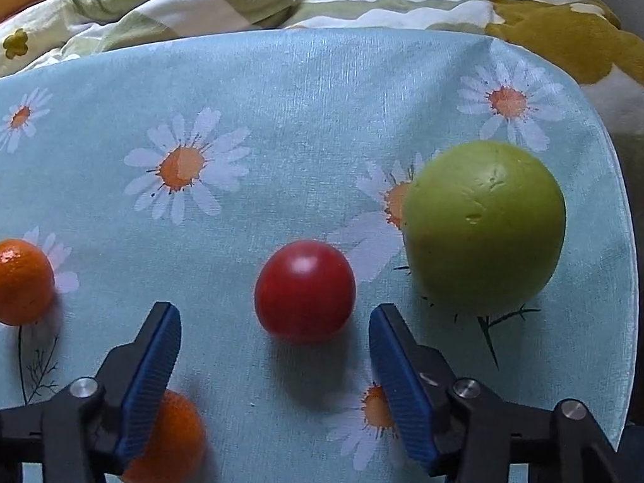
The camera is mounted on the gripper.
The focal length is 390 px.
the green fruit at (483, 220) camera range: 0.085 metres
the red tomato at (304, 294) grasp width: 0.031 metres
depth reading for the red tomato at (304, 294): 0.110 metres
